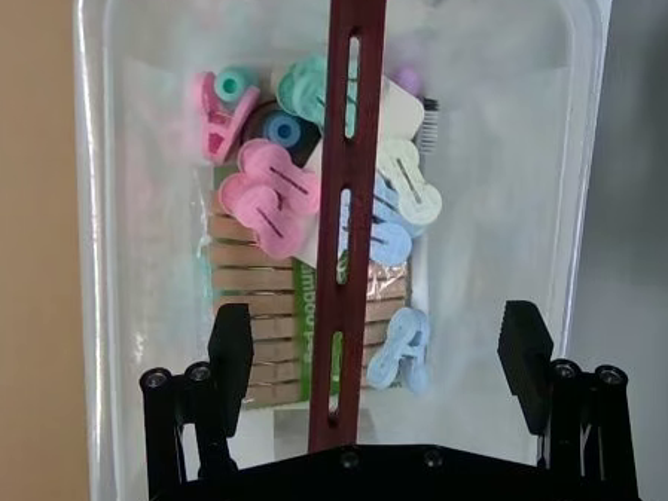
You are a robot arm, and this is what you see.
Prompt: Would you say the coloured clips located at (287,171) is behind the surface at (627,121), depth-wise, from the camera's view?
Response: No

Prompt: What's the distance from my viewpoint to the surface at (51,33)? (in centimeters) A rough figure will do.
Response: 37 centimeters

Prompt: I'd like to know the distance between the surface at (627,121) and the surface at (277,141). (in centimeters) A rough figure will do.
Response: 84 centimeters

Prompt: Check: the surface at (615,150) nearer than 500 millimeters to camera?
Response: No

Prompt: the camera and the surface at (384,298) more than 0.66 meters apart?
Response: No

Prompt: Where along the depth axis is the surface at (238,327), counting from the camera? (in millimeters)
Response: 172 millimeters

